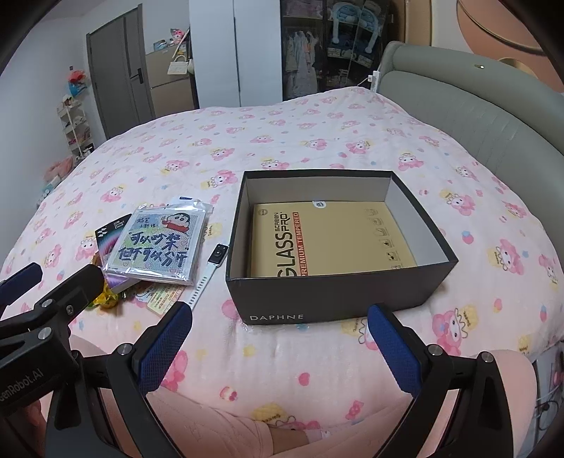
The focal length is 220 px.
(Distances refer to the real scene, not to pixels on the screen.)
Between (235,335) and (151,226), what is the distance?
26.6cm

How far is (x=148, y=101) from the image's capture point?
71.25 inches

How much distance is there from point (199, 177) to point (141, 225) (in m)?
0.238

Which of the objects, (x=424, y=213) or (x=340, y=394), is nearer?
(x=340, y=394)

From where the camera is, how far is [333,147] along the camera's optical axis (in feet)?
2.138

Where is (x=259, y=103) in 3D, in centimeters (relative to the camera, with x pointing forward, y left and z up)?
(169.2, 17.2, 124.9)

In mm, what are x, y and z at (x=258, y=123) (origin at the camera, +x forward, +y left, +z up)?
(862, 89, 519)

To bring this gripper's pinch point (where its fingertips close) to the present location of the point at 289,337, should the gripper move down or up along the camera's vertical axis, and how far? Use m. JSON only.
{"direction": "down", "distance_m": 0.098}

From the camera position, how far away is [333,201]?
429mm

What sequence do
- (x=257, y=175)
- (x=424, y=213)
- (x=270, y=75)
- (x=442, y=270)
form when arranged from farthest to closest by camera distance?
(x=270, y=75) > (x=257, y=175) > (x=424, y=213) > (x=442, y=270)

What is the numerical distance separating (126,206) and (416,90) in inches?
52.42

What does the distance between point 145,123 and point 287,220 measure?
1.355 m

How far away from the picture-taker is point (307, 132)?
75.7 cm

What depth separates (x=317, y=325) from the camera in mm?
292

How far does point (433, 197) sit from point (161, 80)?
224.7 cm

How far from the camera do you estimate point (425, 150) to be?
541mm

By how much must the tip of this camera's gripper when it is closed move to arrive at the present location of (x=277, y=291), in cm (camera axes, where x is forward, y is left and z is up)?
(10.4, 0.3, -1.9)

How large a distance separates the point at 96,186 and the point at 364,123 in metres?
1.048

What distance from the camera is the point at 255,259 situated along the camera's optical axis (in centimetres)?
33.7

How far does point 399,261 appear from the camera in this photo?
1.078 feet

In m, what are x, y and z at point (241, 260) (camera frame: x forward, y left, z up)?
(0.286, 0.050, -0.026)

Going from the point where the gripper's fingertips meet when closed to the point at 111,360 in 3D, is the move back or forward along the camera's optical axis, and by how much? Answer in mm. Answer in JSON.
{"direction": "back", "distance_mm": 77}

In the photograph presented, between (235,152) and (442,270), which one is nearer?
(442,270)

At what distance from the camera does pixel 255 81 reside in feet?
5.018

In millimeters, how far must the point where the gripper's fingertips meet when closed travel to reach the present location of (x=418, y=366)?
89

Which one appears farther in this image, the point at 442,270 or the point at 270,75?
the point at 270,75

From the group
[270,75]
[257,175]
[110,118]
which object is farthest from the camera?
[110,118]
